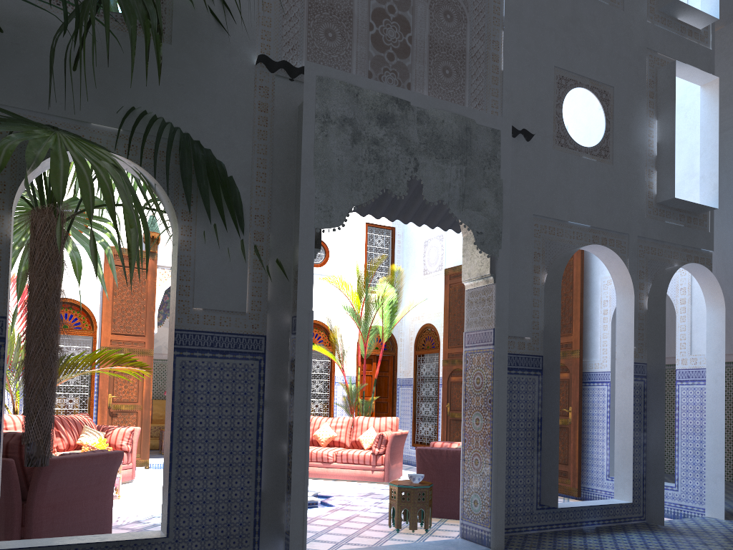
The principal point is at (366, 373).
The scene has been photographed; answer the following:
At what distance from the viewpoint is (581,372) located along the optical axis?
576cm

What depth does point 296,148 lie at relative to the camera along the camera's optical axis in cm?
325

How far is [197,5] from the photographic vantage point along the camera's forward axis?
9.88 ft

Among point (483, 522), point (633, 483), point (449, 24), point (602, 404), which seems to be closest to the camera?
point (483, 522)

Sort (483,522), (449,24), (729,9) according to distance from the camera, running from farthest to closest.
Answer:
(729,9) > (449,24) > (483,522)

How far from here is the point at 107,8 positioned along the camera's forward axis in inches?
87.5

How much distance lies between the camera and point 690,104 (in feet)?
16.4

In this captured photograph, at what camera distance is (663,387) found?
4.28 metres

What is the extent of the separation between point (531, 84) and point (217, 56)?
202 cm

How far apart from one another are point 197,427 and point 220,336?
45cm

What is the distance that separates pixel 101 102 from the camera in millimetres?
2803

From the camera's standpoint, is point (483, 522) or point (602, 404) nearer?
point (483, 522)

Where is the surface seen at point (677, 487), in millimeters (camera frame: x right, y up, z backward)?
(2456, -894, -4951)

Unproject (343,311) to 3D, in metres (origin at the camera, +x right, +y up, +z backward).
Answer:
(-0.31, 0.84, -8.45)

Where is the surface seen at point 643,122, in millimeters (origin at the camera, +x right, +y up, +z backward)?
(1958, 1783, -4438)

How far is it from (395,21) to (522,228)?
1.40m

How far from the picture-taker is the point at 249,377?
309cm

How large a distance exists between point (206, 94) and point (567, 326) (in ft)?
13.3

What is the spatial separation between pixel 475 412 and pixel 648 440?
1.59m

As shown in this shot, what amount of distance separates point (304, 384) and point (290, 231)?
842 mm

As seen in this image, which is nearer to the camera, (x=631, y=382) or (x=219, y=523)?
(x=219, y=523)

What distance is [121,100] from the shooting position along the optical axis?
2843 millimetres

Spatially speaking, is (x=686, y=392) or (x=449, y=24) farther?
(x=686, y=392)
